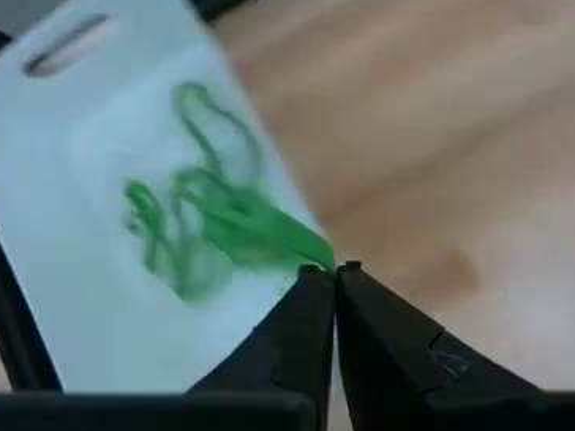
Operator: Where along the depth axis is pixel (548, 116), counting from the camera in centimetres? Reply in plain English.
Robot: Along the camera's viewing axis, pixel (548, 116) is 26.7 cm out.
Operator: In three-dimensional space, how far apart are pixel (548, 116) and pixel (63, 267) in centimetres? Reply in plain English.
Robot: A straight line from pixel (548, 116) to pixel (63, 267) would be 27.9 cm long.
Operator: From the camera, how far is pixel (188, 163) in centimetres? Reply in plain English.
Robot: From the viewpoint of this photo, pixel (188, 163) is 30.8 cm away.
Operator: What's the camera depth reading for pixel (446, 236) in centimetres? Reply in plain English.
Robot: In camera coordinates, pixel (446, 236) has a depth of 27.8 cm.
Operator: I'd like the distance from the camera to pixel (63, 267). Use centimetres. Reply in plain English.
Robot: Seen from the camera, pixel (63, 267) lies at a depth of 29.2 cm.
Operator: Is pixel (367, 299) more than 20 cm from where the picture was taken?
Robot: nope
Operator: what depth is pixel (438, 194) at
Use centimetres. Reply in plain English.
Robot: Pixel (438, 194) lies at roughly 27.9 cm from the camera.
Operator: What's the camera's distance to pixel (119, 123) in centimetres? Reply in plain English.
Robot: The scene depth at pixel (119, 123) is 32.0 cm.
